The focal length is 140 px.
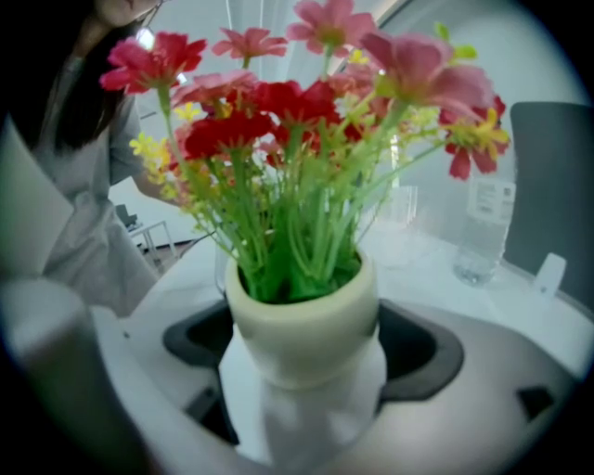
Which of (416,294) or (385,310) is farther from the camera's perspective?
(416,294)

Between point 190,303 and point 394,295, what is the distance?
0.28 m

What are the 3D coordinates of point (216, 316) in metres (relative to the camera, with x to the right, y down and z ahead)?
(-0.056, 0.056, 0.079)

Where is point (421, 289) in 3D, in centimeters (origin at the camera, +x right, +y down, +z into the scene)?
(15.3, 6.9, 13.5)

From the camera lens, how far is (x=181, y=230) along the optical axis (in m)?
2.63

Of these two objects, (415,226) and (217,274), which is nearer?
(415,226)

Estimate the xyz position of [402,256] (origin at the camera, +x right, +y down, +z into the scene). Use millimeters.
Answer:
(163, 34, 190)

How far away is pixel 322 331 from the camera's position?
0.208 feet

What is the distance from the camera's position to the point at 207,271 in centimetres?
23.9

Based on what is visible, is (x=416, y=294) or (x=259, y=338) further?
(x=416, y=294)

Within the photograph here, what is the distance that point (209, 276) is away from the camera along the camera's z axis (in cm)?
22.1

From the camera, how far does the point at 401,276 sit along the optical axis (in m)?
0.17

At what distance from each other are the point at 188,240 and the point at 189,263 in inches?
132.95

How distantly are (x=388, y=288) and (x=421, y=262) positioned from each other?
0.09 metres

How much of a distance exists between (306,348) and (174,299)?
9.24 inches

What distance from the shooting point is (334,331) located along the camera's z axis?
65 millimetres

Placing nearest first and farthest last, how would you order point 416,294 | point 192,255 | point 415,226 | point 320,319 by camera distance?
1. point 320,319
2. point 416,294
3. point 415,226
4. point 192,255

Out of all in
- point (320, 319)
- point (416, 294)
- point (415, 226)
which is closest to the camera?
point (320, 319)

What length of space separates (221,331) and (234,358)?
48 mm

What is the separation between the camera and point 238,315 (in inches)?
2.97

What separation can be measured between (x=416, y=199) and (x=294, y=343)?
11.93 inches

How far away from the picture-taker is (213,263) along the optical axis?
0.27m

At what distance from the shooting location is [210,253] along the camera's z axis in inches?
12.36
